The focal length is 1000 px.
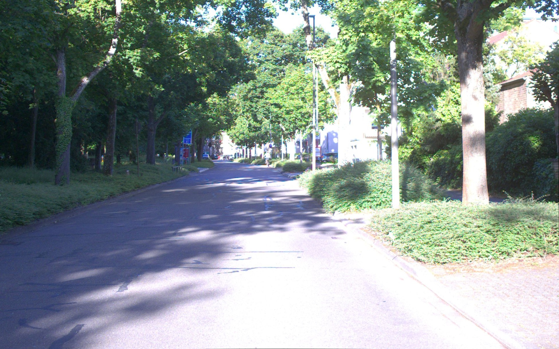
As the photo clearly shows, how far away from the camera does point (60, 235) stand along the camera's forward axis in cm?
2010

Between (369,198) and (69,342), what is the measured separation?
17.2 metres

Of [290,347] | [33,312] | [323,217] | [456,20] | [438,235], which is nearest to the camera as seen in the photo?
[290,347]

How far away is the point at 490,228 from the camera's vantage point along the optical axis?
13.4 metres

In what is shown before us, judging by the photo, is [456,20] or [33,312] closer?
[33,312]

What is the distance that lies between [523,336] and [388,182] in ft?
55.8

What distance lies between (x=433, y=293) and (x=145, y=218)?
13.2m

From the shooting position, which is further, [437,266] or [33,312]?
[437,266]

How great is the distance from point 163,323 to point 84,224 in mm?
13413

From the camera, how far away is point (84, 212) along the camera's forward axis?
87.9 feet

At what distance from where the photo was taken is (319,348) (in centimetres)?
814

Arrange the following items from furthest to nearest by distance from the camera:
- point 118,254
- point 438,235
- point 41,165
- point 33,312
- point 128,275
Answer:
point 41,165 > point 118,254 > point 438,235 > point 128,275 > point 33,312

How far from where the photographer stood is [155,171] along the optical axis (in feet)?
153

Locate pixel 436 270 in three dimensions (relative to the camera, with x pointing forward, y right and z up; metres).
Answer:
(12.64, 2.02, -1.25)

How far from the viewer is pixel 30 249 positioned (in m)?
16.8

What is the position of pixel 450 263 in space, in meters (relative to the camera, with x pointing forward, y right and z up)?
(12.92, 2.24, -1.19)

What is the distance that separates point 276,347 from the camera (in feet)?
26.7

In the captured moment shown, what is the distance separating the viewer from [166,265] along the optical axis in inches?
555

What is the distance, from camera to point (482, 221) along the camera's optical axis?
1387 centimetres

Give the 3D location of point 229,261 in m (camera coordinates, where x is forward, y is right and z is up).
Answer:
(14.61, -0.70, -1.32)

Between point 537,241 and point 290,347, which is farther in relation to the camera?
point 537,241

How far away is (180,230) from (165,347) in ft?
37.6

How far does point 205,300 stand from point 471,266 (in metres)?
3.90
